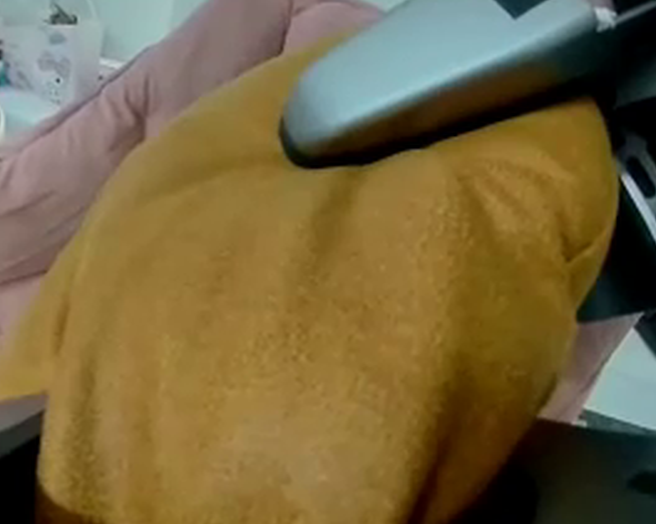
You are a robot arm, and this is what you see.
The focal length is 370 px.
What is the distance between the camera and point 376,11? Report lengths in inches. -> That's 17.5 in.
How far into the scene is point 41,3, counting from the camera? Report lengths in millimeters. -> Approximately 729 mm.
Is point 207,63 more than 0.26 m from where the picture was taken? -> yes
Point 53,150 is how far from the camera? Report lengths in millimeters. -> Somewhere near 381 mm.
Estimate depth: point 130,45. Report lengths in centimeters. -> Looks like 85.4 cm.
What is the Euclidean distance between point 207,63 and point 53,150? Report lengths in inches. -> Roughly 9.7 in in a straight line.
